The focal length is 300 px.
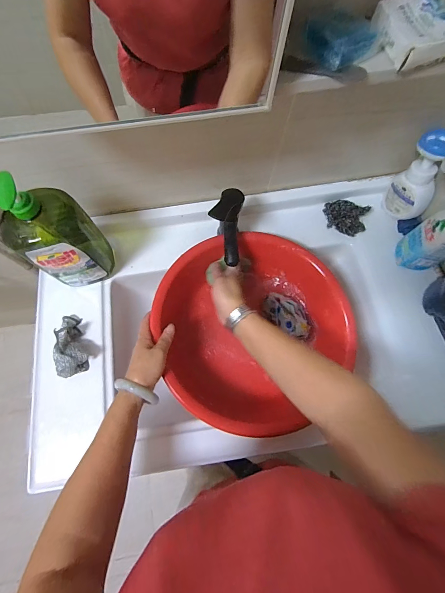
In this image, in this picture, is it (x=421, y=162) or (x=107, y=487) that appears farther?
(x=421, y=162)

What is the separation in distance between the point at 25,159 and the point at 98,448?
45.8 cm

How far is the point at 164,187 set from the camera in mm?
593

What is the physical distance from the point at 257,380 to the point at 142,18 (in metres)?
0.72

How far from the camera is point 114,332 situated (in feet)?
1.99

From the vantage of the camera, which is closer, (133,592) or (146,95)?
(133,592)

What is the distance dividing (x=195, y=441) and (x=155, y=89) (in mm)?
787

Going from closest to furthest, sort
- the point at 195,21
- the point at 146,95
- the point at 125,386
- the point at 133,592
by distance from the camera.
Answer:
1. the point at 133,592
2. the point at 125,386
3. the point at 195,21
4. the point at 146,95

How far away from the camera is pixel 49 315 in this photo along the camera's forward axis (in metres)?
0.59

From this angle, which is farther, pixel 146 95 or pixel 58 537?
pixel 146 95

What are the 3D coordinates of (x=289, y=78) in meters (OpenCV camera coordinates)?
(0.074, -0.240, 0.308)

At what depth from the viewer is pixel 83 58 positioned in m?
0.54

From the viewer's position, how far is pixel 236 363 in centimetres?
62.0

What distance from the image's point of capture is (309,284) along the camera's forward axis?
24.58 inches

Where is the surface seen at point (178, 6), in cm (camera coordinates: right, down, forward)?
(-8.1, -54.1, 49.3)

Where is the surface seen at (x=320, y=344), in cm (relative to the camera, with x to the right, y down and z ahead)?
(18.8, 8.7, 61.5)

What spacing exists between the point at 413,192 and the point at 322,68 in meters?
0.39

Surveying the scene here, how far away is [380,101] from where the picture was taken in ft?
1.33

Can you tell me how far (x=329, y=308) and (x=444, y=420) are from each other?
256 millimetres

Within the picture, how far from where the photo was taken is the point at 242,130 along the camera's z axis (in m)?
0.48

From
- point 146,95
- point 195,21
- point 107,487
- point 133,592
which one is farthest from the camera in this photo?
point 146,95

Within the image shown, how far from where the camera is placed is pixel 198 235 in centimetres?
65.0

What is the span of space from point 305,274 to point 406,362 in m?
0.24
